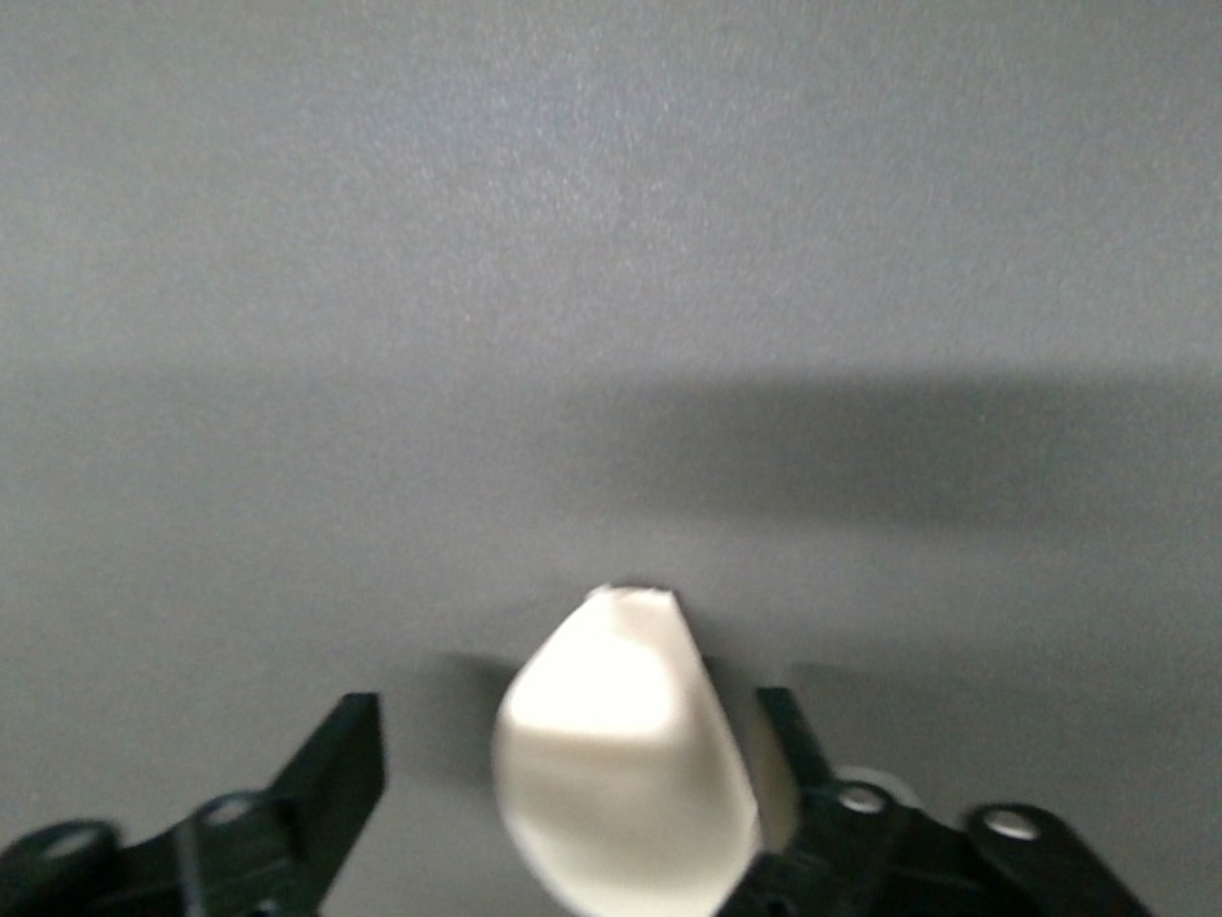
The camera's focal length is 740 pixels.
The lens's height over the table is 151 millimetres.
